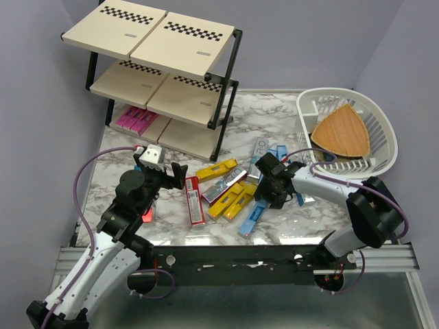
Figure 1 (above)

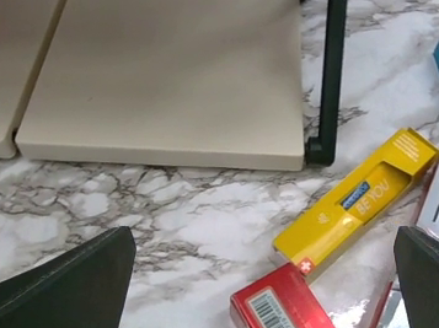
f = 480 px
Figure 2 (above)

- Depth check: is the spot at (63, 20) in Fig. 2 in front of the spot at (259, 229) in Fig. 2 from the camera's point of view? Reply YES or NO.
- NO
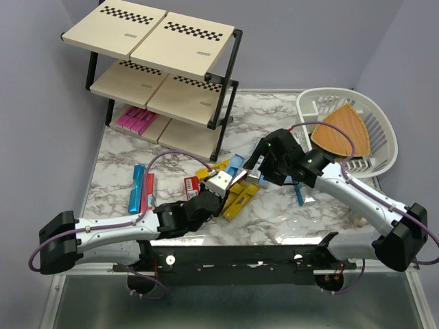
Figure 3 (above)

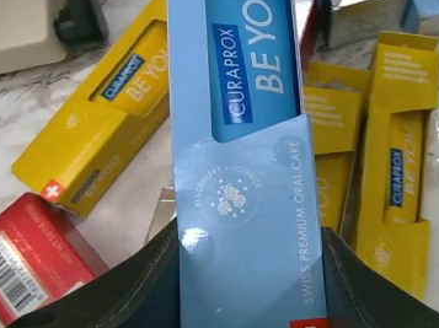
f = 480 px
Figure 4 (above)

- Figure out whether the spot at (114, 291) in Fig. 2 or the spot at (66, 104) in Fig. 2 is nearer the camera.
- The spot at (114, 291) in Fig. 2, by the look of it.
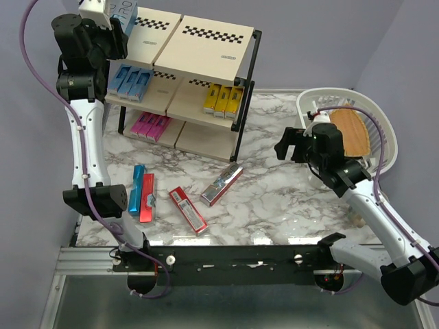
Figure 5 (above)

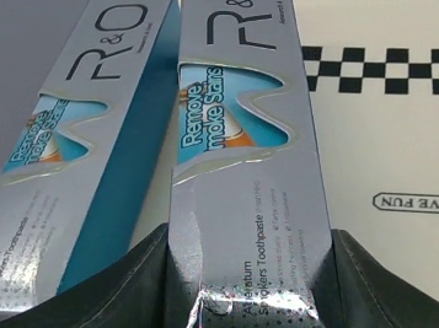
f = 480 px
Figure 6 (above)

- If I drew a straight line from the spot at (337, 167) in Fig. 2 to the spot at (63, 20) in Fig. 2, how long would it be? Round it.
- roughly 29 cm
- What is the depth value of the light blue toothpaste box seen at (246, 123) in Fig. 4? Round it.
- It's roughly 13 cm from the lens.
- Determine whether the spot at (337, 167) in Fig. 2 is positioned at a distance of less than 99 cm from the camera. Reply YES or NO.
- YES
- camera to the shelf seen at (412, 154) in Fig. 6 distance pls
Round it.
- 22 cm, roughly.
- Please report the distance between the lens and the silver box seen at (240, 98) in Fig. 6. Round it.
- Close to 16 cm.
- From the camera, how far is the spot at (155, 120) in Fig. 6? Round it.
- The depth is 24 cm.
